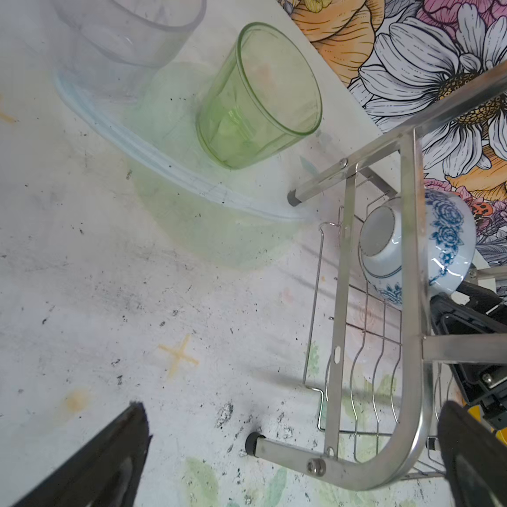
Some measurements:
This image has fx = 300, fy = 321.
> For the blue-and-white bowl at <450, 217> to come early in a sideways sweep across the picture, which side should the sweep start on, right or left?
right
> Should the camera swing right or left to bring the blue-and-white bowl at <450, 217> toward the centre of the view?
right
